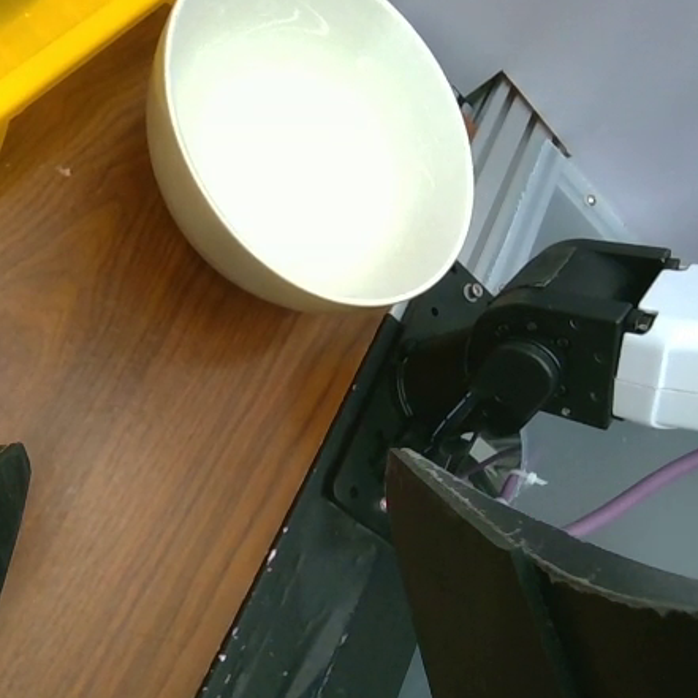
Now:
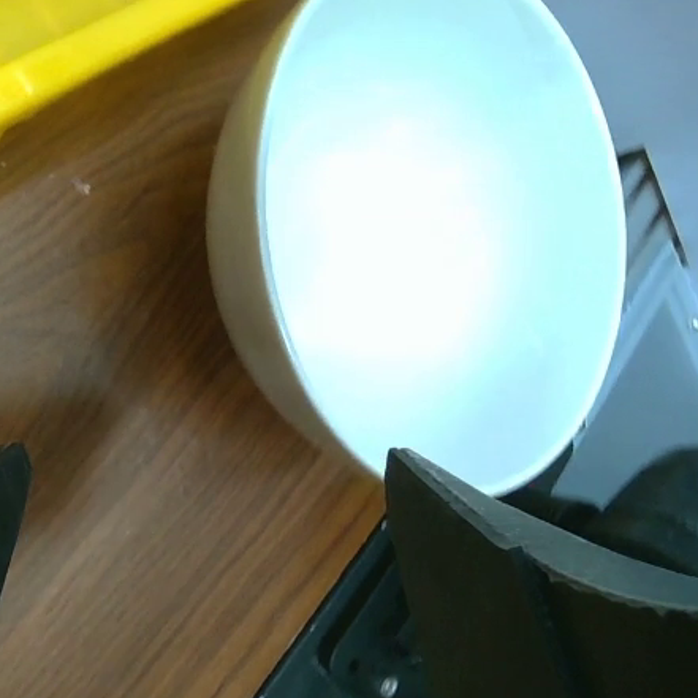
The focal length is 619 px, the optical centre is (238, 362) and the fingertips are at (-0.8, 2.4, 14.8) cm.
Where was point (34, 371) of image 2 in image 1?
[59, 299]
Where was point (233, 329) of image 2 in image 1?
[195, 241]
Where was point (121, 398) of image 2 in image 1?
[125, 311]
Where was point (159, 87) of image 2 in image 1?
[102, 96]
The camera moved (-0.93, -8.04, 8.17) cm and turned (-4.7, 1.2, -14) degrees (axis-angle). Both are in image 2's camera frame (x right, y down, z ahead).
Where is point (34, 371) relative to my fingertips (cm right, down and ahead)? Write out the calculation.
Match in image 1: (59, 299)
Lens distortion: small
Without the rotation = (59, 299) rotated by (4.7, -1.2, 14) degrees = (70, 203)
Parallax in y = 203 − 371 = -168 px
Pixels from centre = 203 − 362 = -159 px
Depth = (focal length × move down − pixels from centre × move ahead) ÷ parallax = (619 × (-8.04) − (-159) × 8.17) ÷ (-168) = (-4976.76 − (-1299.03)) ÷ (-168) = -3677.73 ÷ (-168) = 21.9 cm
Right of the camera = (x − centre x) × depth ÷ focal length = (34 − 238) × 21.9 ÷ 619 = -7.2 cm
Down from the camera = (y − centre y) × depth ÷ focal length = (371 − 362) × 21.9 ÷ 619 = 0.3 cm
From the fingertips = (right, down, depth) − fingertips = (-7.2, 0.3, 21.9) − (-0.8, 2.4, 14.8) = (-6.4, -2.1, 7.1) cm
Is that point where the fingertips would close? no
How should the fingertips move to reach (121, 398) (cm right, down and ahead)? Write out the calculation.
Match in image 1: (125, 311)
Lens distortion: small
Without the rotation = (125, 311) rotated by (4.7, -1.2, 14) degrees = (132, 232)
Parallax in y = 232 − 398 = -166 px
Pixels from centre = 232 − 362 = -130 px
Depth = (focal length × move down − pixels from centre × move ahead) ÷ parallax = (619 × (-8.04) − (-130) × 8.17) ÷ (-166) = (-4976.76 − (-1062.1)) ÷ (-166) = -3914.66 ÷ (-166) = 23.6 cm
Right of the camera = (x − centre x) × depth ÷ focal length = (121 − 238) × 23.6 ÷ 619 = -4.5 cm
Down from the camera = (y − centre y) × depth ÷ focal length = (398 − 362) × 23.6 ÷ 619 = 1.4 cm
From the fingertips = (right, down, depth) − fingertips = (-4.5, 1.4, 23.6) − (-0.8, 2.4, 14.8) = (-3.7, -1.0, 8.8) cm
Is that point where the fingertips would close? no
